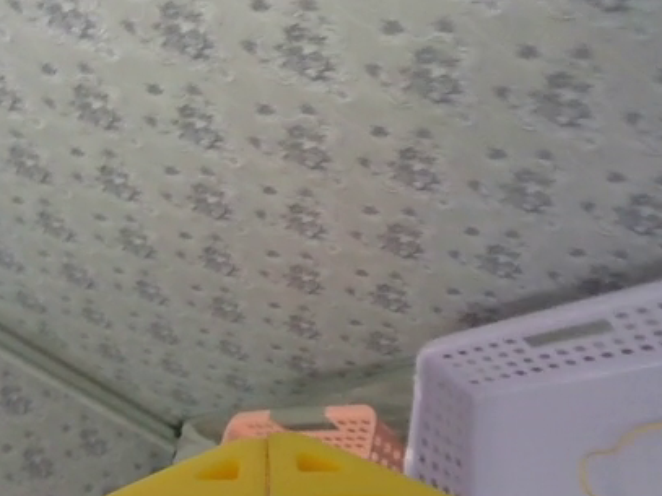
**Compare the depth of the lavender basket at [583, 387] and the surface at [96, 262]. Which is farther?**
The surface at [96, 262].

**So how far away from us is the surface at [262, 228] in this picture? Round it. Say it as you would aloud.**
Fifty-eight centimetres.

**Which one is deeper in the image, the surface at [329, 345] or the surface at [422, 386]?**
The surface at [329, 345].

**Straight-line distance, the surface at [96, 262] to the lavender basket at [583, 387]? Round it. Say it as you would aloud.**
Forty-nine centimetres.

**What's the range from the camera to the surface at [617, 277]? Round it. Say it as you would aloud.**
Fifty-six centimetres.

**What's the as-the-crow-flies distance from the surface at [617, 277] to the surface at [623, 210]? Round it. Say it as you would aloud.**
Eight centimetres.

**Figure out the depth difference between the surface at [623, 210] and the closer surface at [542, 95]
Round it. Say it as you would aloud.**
Seven centimetres.

